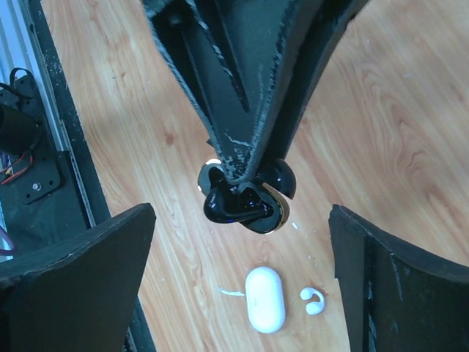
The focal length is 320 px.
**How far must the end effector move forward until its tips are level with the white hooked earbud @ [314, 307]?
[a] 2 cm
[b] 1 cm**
a

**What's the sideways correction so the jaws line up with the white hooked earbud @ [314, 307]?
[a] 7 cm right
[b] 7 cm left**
a

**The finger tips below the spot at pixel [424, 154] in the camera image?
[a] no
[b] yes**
b

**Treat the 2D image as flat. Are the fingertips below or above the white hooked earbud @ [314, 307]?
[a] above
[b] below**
a

